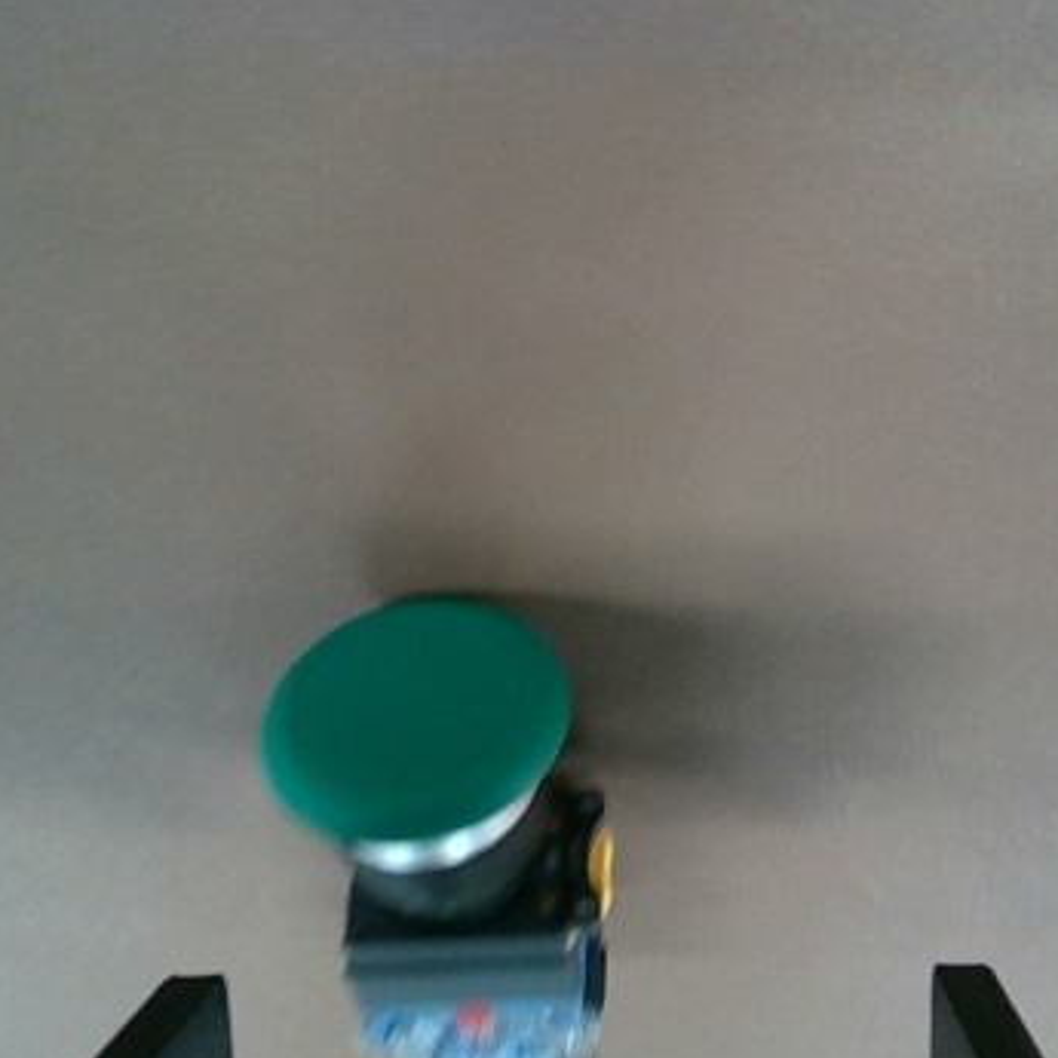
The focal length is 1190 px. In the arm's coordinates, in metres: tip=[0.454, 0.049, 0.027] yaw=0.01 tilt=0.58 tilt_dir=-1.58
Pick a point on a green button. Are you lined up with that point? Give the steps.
Green button: at (443, 826)
Where the gripper would land: (591, 929)
Offset right in the image ~ -0.016 m
Offset up in the image ~ 0.034 m
Image right, in the arm's axes = (cos(yaw), sin(yaw)) = (cos(0.01), sin(0.01)) = (1.000, 0.010)
Image up, in the arm's axes = (-sin(yaw), cos(yaw)) = (-0.010, 1.000)
Move = offset right * image right + offset up * image up = -0.016 * (1.000, 0.010) + 0.034 * (-0.010, 1.000) = (-0.016, 0.034) m
New position = tip + move = (0.454, 0.049) + (-0.016, 0.034) = (0.438, 0.083) m
Distance to move = sqrt((-0.016)**2 + 0.034**2) = 0.038 m
Lined up (within 0.02 m)? 0.038 >= 0.02, so no
